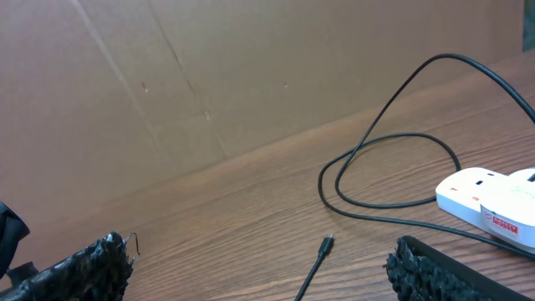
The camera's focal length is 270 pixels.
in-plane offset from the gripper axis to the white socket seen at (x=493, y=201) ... 20 centimetres to the right, then 7 centimetres down
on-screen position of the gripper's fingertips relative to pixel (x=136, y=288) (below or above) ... above
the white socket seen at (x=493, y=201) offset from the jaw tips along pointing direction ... 13 centimetres
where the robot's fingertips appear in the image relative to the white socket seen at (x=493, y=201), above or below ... below
